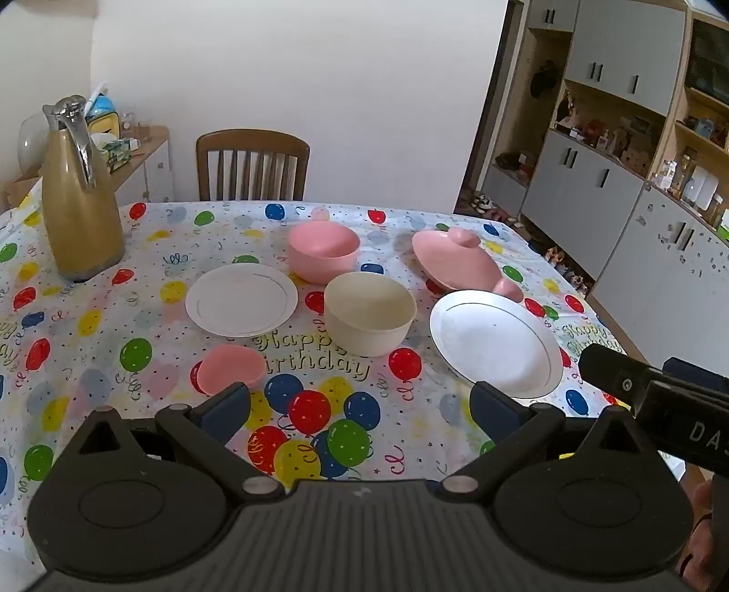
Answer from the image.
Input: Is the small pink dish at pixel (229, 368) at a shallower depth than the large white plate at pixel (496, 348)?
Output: yes
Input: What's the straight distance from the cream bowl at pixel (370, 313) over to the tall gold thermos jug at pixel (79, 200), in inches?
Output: Around 18.6 inches, point to point.
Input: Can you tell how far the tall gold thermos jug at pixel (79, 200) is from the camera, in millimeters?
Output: Depth: 362 millimeters.
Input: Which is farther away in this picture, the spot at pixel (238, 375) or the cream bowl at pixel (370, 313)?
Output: The cream bowl at pixel (370, 313) is farther.
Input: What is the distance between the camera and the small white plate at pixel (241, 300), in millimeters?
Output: I'd estimate 451 millimeters.
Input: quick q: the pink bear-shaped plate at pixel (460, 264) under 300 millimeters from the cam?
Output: no
